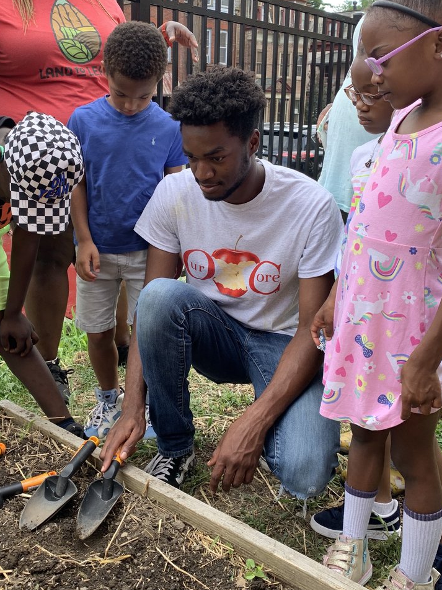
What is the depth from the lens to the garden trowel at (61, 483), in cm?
184.9
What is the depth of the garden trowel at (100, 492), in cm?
183.3
